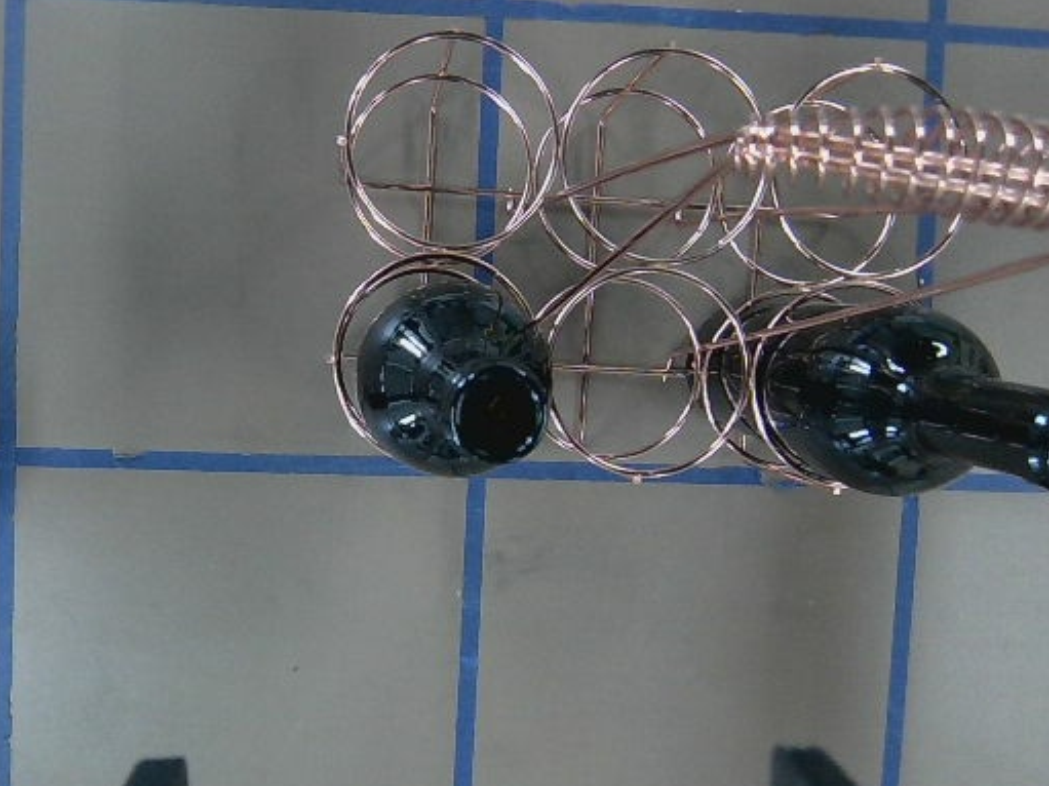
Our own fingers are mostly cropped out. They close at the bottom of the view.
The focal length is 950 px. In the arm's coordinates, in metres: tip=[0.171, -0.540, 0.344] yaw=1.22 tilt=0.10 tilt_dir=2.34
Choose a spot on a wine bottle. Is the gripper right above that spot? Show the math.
Wine bottle: pixel (423, 349)
Spot straight below the gripper: (400, 532)
Offset right in the picture ≈ 0.003 m
Offset up in the picture ≈ 0.083 m
Picture right, in the arm's axes = (cos(yaw), sin(yaw)) = (cos(1.22), sin(1.22)) = (0.344, 0.939)
Picture up, in the arm's axes = (-sin(yaw), cos(yaw)) = (-0.939, 0.344)
Move = offset right * picture right + offset up * picture up = 0.003 * (0.344, 0.939) + 0.083 * (-0.939, 0.344) = (-0.077, 0.031) m
Goal = tip + move = (0.171, -0.540) + (-0.077, 0.031) = (0.094, -0.509) m
Distance to move = sqrt((-0.077)^2 + 0.031^2) = 0.083 m
Lined up (within 0.02 m)? 0.083 >= 0.02, so no
